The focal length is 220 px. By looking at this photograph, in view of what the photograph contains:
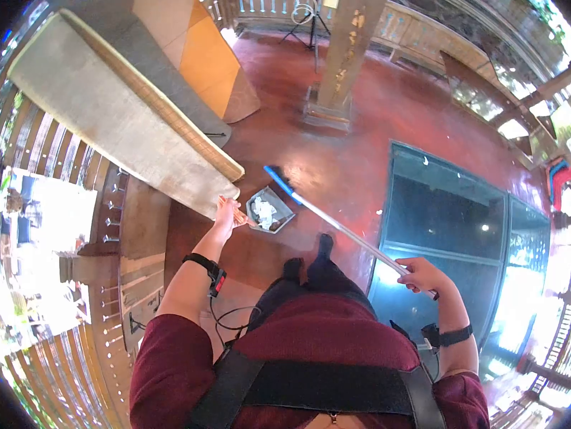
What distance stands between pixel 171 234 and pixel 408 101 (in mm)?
2142

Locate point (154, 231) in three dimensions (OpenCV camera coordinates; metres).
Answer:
(-0.778, 0.102, 1.128)

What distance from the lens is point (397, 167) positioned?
51.23 inches

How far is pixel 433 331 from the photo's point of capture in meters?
0.325

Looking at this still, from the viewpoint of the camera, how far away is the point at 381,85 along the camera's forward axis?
4.785ft

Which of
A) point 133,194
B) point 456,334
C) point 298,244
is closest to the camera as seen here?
point 456,334

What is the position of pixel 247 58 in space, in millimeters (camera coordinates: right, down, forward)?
(-306, -1184, 1348)

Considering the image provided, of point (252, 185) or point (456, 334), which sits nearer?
point (456, 334)

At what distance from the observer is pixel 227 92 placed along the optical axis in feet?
3.436

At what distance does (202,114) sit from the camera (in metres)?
1.042

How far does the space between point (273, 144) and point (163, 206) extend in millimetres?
801

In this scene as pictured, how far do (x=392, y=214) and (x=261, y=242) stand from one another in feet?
2.802

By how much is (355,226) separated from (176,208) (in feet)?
3.993

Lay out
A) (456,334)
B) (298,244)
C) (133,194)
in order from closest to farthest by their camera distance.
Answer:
(456,334) < (133,194) < (298,244)

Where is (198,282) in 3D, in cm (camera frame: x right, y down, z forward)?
(-16.2, 12.5, 37.1)

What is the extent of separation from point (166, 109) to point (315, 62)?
1162 mm

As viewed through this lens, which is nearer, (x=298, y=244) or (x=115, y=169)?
(x=115, y=169)

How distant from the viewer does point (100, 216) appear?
775mm

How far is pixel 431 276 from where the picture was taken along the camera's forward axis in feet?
1.171

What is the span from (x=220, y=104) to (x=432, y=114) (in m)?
1.706

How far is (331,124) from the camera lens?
115.2cm

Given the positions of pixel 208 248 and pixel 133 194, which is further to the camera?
pixel 133 194

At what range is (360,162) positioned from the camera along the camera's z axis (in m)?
1.391
